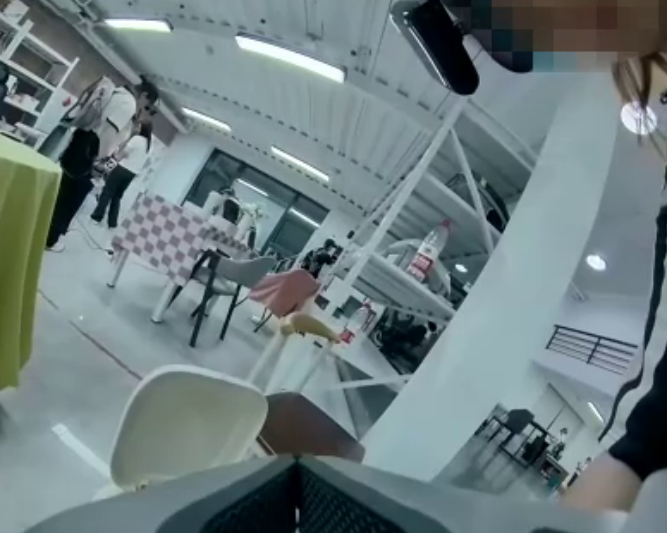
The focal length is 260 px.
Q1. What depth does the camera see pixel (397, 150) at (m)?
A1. 3.56 meters

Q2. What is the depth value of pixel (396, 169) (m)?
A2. 4.02 meters

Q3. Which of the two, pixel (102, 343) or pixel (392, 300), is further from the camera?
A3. pixel (392, 300)

